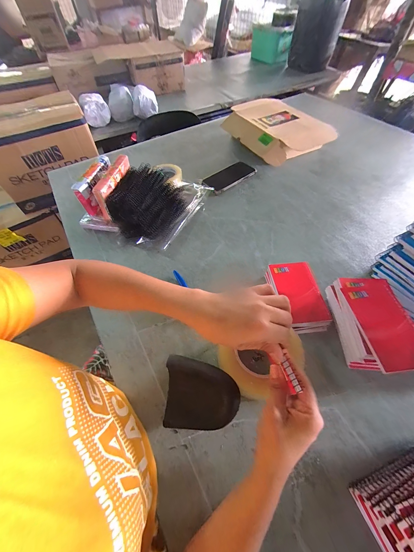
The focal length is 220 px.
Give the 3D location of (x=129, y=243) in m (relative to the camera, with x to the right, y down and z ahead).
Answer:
(-0.199, -0.084, 0.539)

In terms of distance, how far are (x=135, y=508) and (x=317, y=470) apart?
0.815 feet

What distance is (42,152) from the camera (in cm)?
102.1

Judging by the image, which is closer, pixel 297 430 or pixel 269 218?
pixel 297 430

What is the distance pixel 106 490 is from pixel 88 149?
1.403 m

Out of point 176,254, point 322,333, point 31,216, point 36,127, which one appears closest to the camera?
point 322,333

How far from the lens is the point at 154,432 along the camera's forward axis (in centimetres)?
33.1

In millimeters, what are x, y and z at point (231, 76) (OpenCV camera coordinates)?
(228, -1949, 2046)

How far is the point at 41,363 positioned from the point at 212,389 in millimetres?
218

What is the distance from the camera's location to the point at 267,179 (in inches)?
27.43

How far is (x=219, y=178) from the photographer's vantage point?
0.669m

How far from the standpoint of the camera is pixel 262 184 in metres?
0.683

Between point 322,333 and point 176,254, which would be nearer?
point 322,333

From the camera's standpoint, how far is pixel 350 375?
378mm

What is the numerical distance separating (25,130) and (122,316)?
1.162 metres

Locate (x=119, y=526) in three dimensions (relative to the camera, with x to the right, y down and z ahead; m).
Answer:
(-0.074, 0.209, 0.184)

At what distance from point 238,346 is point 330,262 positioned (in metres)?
0.371

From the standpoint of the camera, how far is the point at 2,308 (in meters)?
0.213

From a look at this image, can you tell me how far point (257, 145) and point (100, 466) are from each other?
871 mm

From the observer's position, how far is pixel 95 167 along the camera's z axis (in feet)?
1.760

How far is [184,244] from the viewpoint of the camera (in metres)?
0.544

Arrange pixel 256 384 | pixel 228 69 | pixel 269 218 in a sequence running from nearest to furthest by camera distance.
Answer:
pixel 256 384 → pixel 269 218 → pixel 228 69

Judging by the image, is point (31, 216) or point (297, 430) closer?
point (297, 430)
